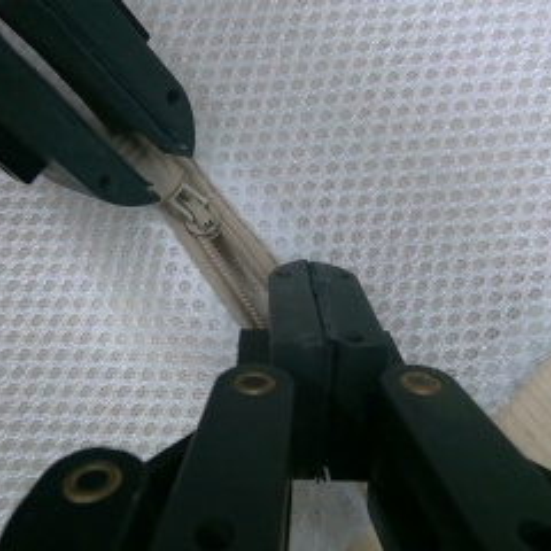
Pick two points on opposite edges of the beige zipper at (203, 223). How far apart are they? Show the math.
Actual span ≈ 1.3 cm
Opposite edges: (182, 240), (228, 205)
Span in pixels = √((228 − 182)² + (240 − 205)²) = 58 px
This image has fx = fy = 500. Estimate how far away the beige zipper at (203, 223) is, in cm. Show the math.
Depth = focal length × actual span / span in pixels = 500 × 1.3 / 58 = 11.2 cm
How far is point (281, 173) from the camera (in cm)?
11.6
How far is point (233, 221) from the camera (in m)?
0.114
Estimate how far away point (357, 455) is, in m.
0.070
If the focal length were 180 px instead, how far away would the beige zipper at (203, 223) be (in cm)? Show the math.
Depth = focal length × actual span / span in pixels = 180 × 1.3 / 58 = 4.0 cm
